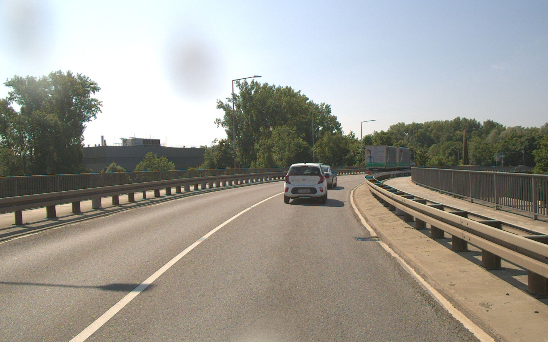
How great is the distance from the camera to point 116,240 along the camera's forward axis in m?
9.62

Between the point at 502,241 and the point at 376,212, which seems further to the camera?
the point at 376,212

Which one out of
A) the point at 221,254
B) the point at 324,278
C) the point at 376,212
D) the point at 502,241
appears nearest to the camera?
the point at 502,241

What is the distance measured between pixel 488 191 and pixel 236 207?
7977 millimetres

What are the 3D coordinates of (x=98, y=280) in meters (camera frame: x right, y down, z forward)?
(-2.30, 1.37, 6.42)

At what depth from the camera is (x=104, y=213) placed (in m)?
14.2

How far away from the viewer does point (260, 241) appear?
9.60 m

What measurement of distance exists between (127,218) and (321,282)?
8794mm

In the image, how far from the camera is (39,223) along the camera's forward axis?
38.6 ft

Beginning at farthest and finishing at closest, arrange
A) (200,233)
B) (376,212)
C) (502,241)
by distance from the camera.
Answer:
(376,212) → (200,233) → (502,241)

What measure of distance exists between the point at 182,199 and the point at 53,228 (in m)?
8.93

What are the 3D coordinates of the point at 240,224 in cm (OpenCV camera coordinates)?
(-84, 128, 1218)

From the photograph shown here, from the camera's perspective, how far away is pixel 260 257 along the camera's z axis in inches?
316

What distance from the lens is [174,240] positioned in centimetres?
967

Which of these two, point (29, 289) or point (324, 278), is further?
point (324, 278)

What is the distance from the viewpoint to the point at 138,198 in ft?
66.3

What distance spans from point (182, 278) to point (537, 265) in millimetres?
4257

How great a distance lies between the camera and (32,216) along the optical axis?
13427mm

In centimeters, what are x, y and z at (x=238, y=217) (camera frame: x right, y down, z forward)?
(-100, 125, 1365)

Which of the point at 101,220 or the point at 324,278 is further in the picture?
the point at 101,220

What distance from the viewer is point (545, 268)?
4571mm

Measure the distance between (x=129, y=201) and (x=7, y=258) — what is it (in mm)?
10290

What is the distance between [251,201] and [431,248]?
11535 mm
